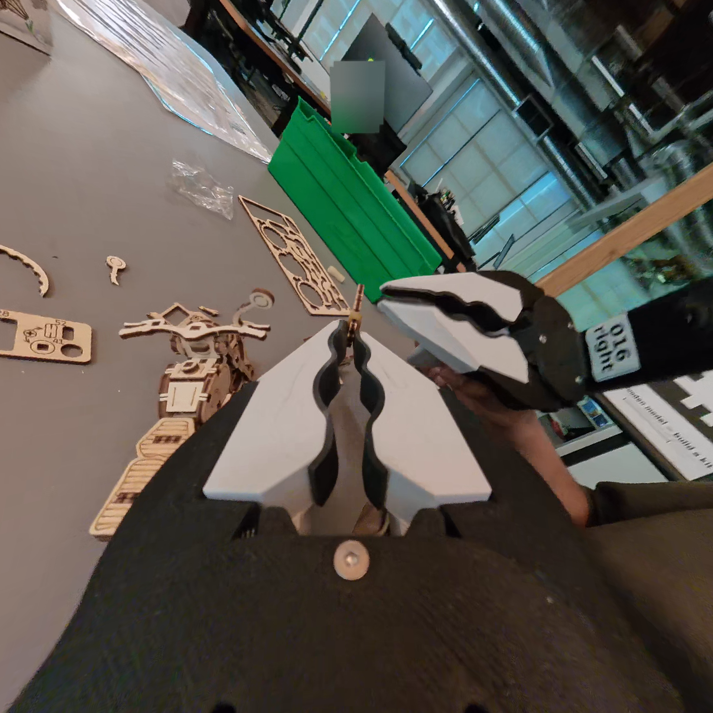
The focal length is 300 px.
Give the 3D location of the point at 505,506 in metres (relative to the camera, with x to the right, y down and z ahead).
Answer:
(0.031, 0.031, 0.062)

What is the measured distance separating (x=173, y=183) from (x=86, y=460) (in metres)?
0.247

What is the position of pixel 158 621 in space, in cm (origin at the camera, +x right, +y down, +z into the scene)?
(-2.9, 3.8, 4.3)

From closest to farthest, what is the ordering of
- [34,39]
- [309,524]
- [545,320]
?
[309,524], [545,320], [34,39]

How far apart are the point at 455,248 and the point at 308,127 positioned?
1302 millimetres

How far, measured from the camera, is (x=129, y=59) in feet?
1.092

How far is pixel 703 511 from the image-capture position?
0.752 ft

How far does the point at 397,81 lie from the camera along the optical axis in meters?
4.983

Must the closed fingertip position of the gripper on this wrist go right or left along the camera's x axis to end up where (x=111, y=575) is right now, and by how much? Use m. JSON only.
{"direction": "left", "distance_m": 0.042}

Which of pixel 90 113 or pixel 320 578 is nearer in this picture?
pixel 320 578

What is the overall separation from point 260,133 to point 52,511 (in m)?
0.634

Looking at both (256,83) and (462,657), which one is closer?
(462,657)

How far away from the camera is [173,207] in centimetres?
24.6

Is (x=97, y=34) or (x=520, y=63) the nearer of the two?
(x=97, y=34)

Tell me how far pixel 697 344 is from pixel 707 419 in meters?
0.609

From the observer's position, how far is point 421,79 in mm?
4888

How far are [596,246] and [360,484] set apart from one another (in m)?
2.850

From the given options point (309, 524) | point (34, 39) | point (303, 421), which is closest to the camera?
point (303, 421)

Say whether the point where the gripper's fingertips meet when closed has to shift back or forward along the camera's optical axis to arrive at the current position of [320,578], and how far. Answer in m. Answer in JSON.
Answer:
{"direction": "back", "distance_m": 0.105}

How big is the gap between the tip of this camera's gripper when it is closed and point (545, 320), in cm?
13.5

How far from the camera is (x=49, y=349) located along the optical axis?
0.127 meters

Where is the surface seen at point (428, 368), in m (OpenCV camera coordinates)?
(0.055, 0.010, 0.230)

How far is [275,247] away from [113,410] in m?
0.246

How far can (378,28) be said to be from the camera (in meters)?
4.828

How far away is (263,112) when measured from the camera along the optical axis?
3618 mm

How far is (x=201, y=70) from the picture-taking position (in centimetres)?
49.7

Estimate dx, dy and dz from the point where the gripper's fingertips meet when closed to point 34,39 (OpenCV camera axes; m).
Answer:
(-0.247, -0.229, 0.077)
